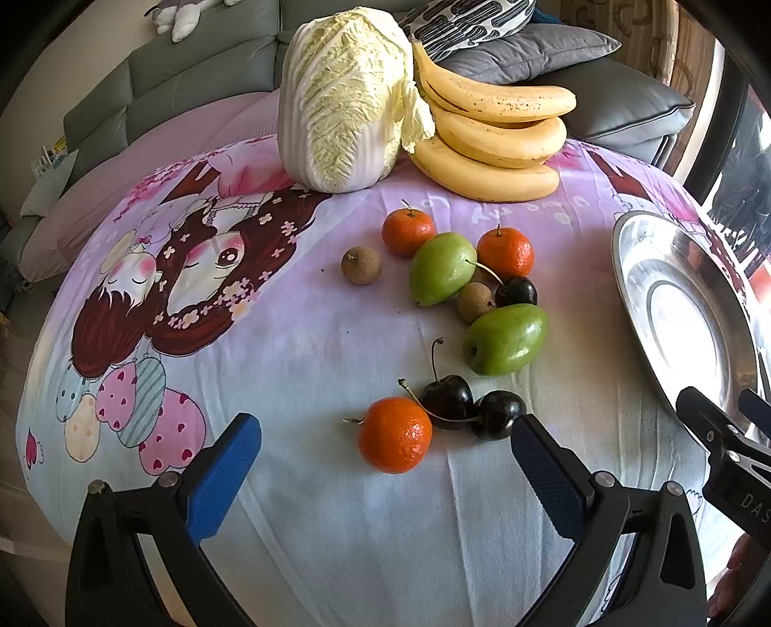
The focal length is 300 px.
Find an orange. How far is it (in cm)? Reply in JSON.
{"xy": [394, 436], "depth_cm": 12.3}
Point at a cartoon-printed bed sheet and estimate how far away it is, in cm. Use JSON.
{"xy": [207, 303], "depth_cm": 20.5}
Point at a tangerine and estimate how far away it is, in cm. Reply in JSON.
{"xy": [408, 229], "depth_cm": 19.2}
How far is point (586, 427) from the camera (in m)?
0.14
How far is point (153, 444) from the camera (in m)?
0.15
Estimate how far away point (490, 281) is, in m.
0.19
